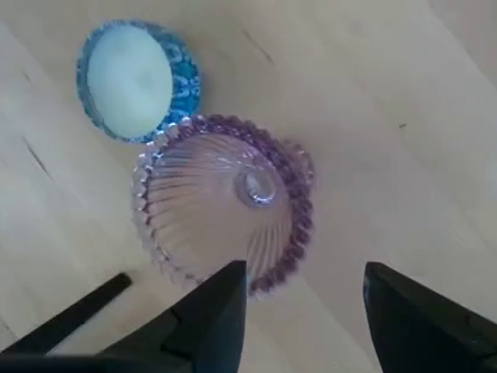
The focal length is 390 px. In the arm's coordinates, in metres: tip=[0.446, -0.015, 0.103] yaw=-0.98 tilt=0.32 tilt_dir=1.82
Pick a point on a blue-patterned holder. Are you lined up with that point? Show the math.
Blue-patterned holder: at (186, 79)
Spot straight below the gripper: (353, 198)
Offset right in the image ≈ -0.083 m
Offset up in the image ≈ 0.062 m
Image right, in the arm's axes = (cos(yaw), sin(yaw)) = (cos(-0.98), sin(-0.98)) = (0.557, -0.830)
Image up, in the arm's axes = (-sin(yaw), cos(yaw)) = (0.830, 0.557)
Move = offset right × image right + offset up × image up = -0.083 × (0.557, -0.830) + 0.062 × (0.830, 0.557) = (0.005, 0.103) m
Target = tip + move = (0.446, -0.015) + (0.005, 0.103) = (0.451, 0.088) m
Distance to move = √(0.005² + 0.103²) = 0.103 m
Lined up (within 0.02 m)? 0.103 ≥ 0.02, so no
